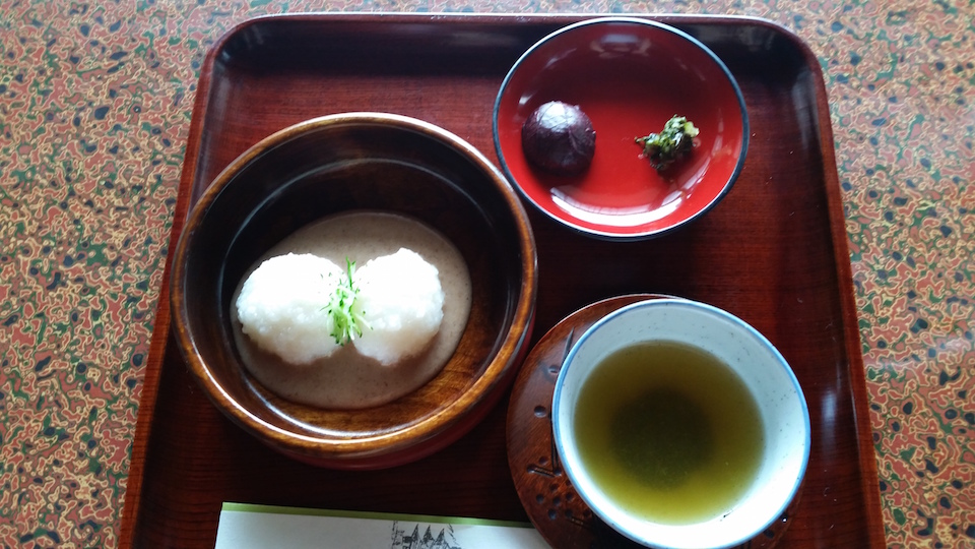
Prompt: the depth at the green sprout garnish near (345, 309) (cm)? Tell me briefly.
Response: 34.5 centimeters.

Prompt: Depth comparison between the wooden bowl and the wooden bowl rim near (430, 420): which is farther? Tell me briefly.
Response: My answer is the wooden bowl.

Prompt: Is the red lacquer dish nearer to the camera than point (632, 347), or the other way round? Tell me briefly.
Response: Point (632, 347) is nearer the lens.

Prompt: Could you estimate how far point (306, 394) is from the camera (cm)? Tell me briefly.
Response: 35.0 centimeters from the camera.

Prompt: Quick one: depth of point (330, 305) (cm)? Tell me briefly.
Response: It's about 34.6 centimeters away.

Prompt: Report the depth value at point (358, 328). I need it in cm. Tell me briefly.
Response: 34.6 centimeters or so.

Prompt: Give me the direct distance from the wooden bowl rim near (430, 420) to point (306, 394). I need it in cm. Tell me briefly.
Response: Around 6.7 centimeters, point to point.

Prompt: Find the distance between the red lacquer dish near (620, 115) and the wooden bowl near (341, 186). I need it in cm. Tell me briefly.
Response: Roughly 12.9 centimeters in a straight line.

